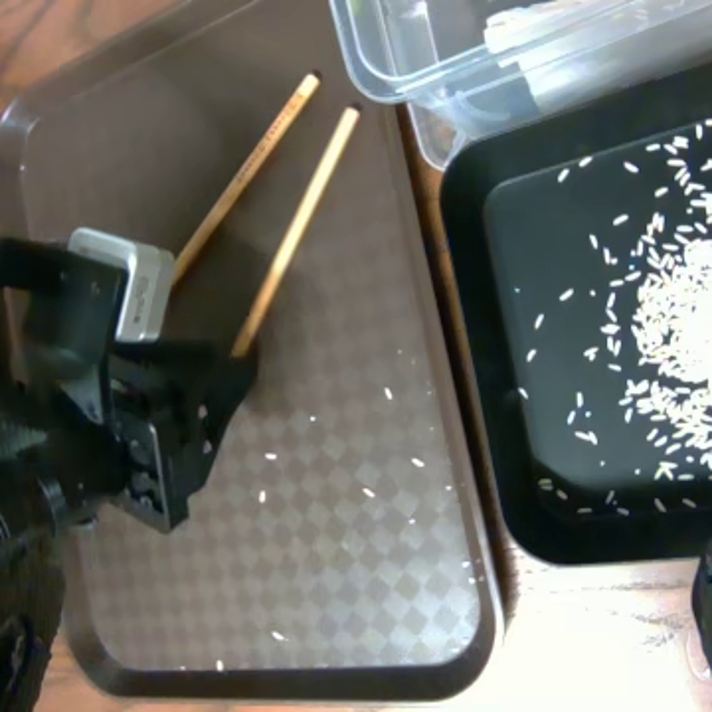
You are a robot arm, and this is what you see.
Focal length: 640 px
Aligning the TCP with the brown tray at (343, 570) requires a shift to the left.
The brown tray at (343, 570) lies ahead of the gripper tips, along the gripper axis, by 7.9 in.
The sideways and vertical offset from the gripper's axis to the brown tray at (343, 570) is 0.6 in to the left and 7.2 in down.
